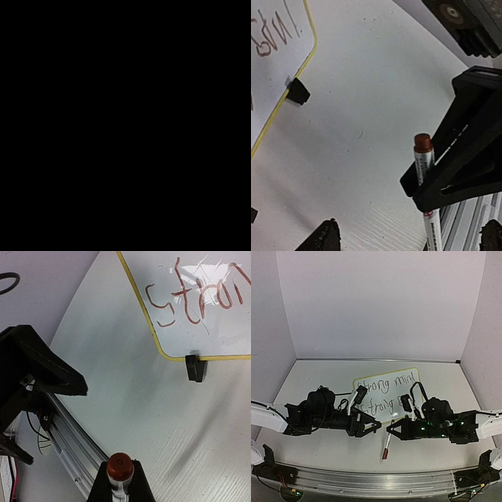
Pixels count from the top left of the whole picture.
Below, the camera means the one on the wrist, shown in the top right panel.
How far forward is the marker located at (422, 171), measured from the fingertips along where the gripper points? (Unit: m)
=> 0.046m
